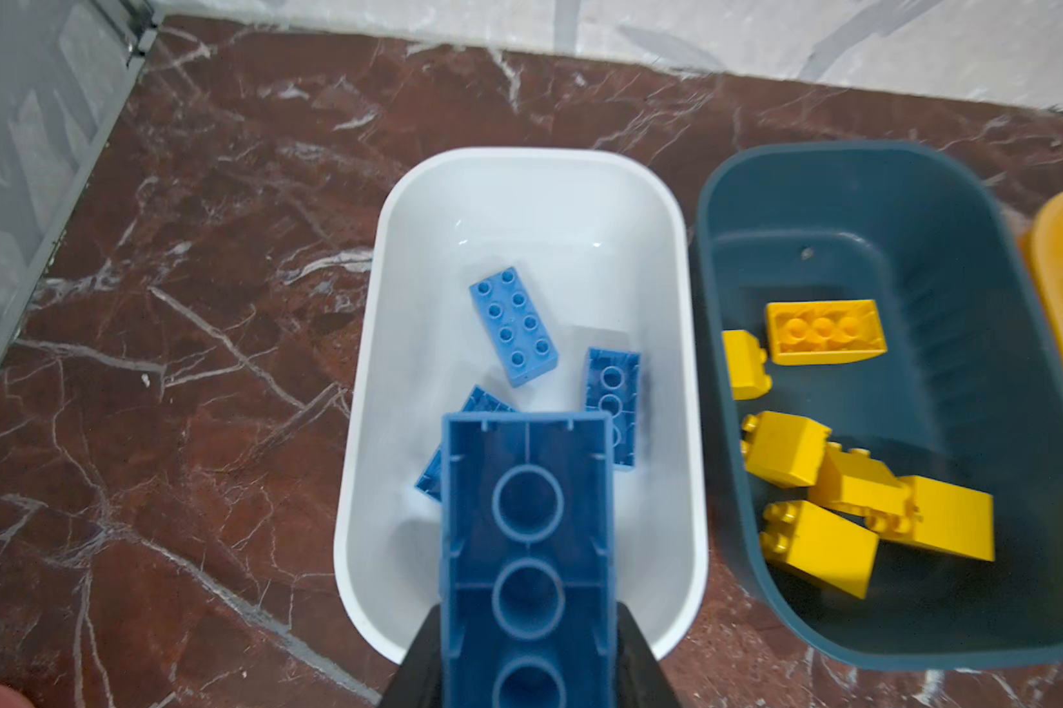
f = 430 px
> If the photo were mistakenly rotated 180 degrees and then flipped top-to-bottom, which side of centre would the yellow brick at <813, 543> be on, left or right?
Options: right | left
left
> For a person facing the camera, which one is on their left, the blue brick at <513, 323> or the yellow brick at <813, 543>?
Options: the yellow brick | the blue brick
the yellow brick
